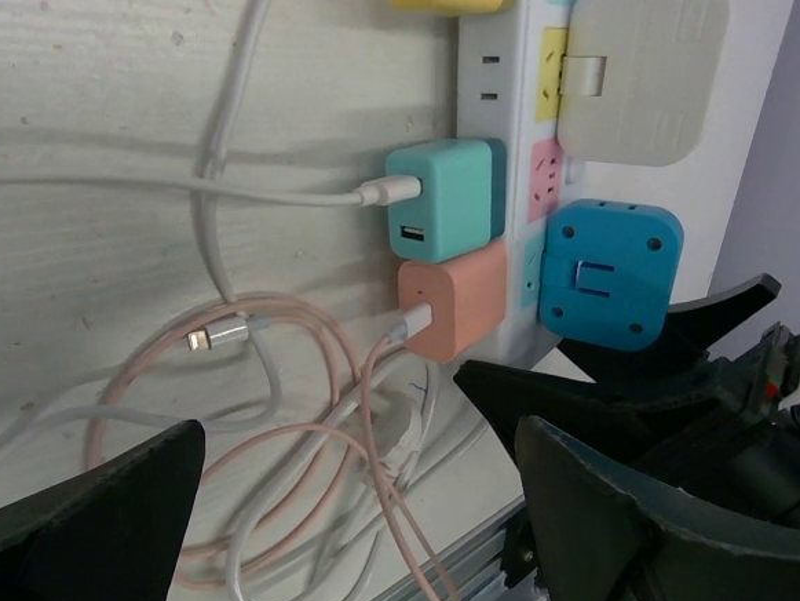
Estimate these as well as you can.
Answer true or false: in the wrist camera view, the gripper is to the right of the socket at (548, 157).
False
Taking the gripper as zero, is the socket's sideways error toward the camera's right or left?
Right
